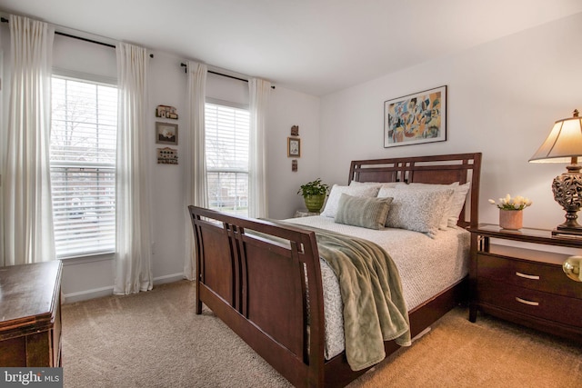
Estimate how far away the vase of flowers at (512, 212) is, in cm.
220.2
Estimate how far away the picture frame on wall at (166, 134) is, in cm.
313.9
